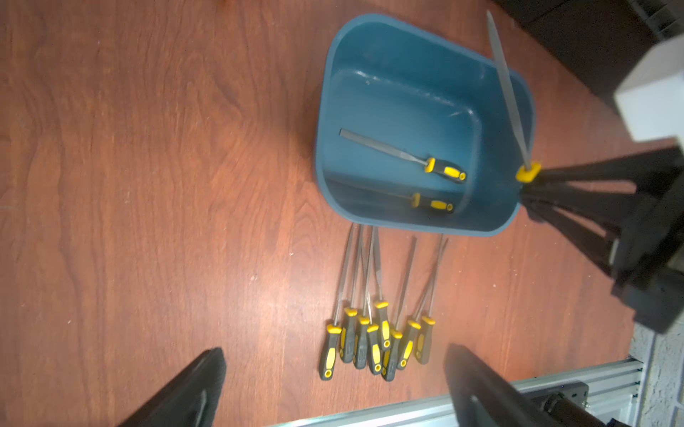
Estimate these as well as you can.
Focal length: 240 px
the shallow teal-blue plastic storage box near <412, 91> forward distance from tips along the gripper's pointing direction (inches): 10
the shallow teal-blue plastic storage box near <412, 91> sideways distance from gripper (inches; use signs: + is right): 4
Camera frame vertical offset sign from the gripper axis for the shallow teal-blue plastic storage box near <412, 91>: up
